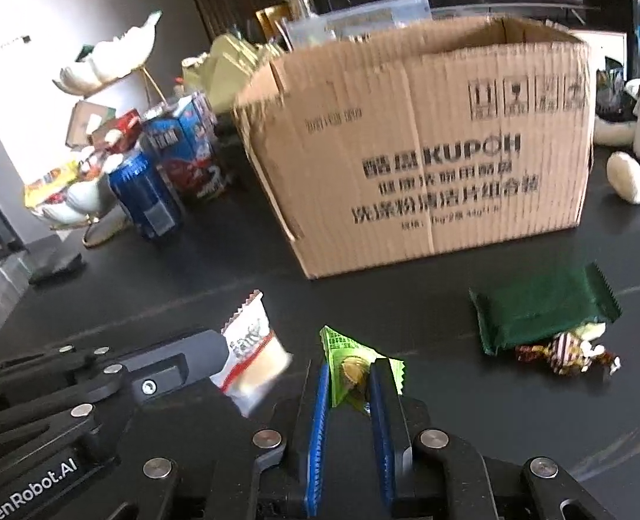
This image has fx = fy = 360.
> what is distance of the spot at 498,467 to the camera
Approx. 65 mm
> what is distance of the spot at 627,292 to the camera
Approx. 184 mm
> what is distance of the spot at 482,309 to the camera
Approx. 212 mm
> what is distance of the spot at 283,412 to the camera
Approx. 91 mm
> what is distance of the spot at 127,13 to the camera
Approx. 2208 mm
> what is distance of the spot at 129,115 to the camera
Approx. 2216 mm
